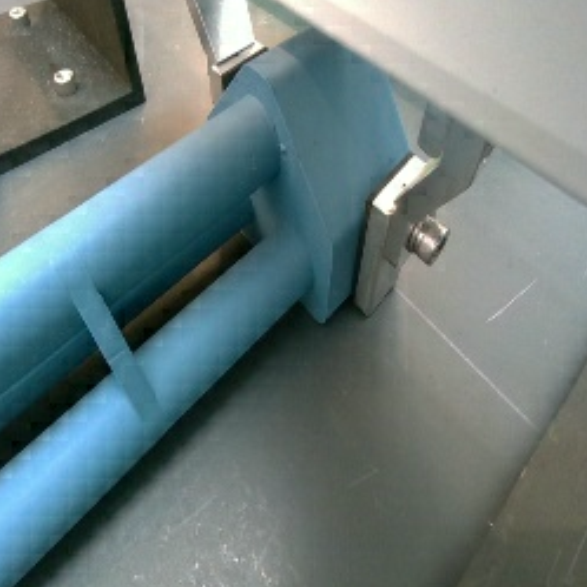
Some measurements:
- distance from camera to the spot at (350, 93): 123 millimetres.
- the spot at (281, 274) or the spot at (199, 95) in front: The spot at (281, 274).
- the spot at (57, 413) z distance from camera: 112 millimetres.
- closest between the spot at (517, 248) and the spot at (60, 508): The spot at (60, 508).
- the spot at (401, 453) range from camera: 110 millimetres.
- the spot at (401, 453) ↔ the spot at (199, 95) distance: 172 millimetres.
